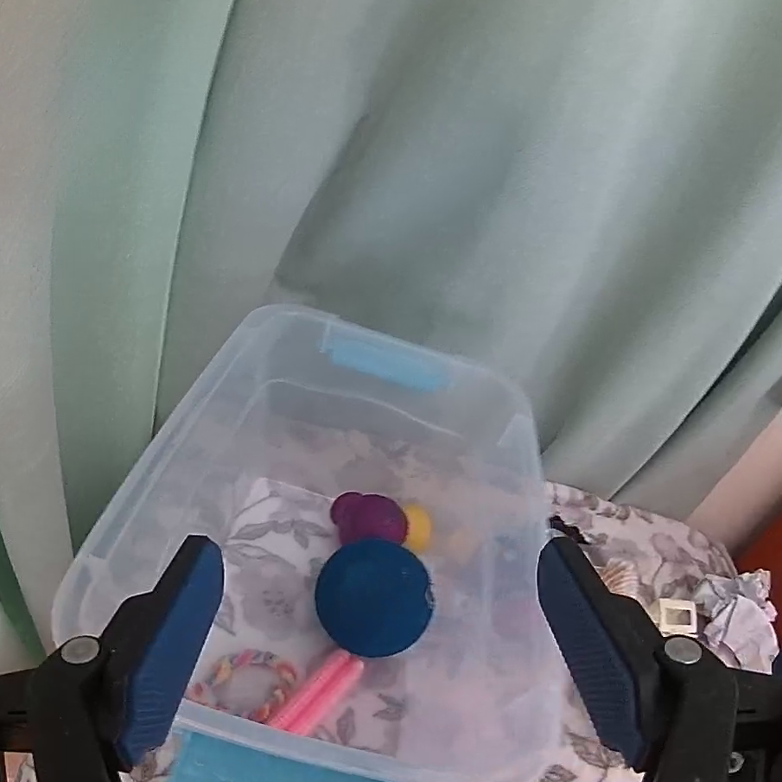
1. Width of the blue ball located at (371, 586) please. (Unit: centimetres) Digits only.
7.7
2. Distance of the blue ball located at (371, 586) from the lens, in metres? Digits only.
0.326
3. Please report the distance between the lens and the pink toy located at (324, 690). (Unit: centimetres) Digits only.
31.6
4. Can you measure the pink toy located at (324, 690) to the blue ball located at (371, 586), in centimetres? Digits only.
8.1
